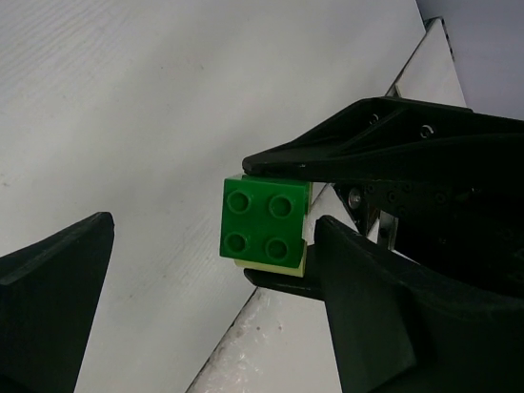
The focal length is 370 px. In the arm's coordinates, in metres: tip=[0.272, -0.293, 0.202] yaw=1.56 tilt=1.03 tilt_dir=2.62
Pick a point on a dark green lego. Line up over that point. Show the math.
Dark green lego: at (265, 211)
Going straight down, the gripper lands at: (72, 194)
Gap right in the picture ≈ 0.014 m
Gap up in the picture ≈ 0.005 m, after correcting for the viewing angle (in raw pixels, the point is below the landing spot)
Picture right, in the arm's axes = (cos(yaw), sin(yaw)) = (cos(1.56), sin(1.56)) = (0.011, 1.000)
Picture up, in the arm's axes = (-sin(yaw), cos(yaw)) = (-1.000, 0.011)
Move = gap right × picture right + gap up × picture up = 0.014 × (0.011, 1.000) + 0.005 × (-1.000, 0.011) = (-0.005, 0.014) m
Goal = tip + move = (0.272, -0.293) + (-0.005, 0.014) = (0.267, -0.279) m
Distance to move = √((-0.005)² + 0.014²) = 0.015 m
Already lined up (within 0.02 m)? 0.015 < 0.02, so yes
